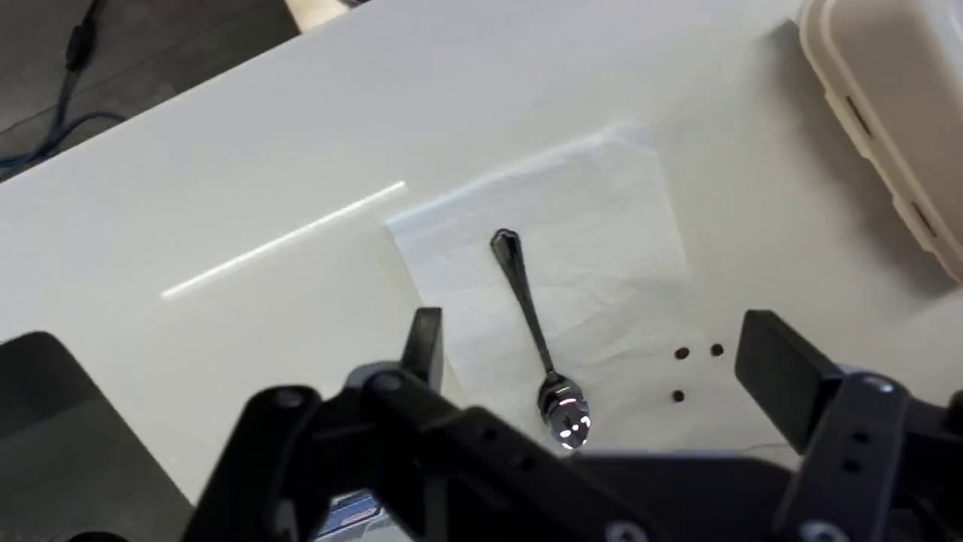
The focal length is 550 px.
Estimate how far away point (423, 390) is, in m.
0.11
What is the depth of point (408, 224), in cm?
36.2
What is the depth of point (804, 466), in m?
0.08
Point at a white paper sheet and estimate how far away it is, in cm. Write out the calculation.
Location: (580, 198)
Edges: (460, 384), (689, 283)
Size in pixels = sqrt((689 - 460)^2 + (384 - 283)^2) = 250 px
Actual size ≈ 17.7 cm
Distance from the camera = focal length * actual size / size in pixels = 550 * 17.7 / 250 = 38.9 cm
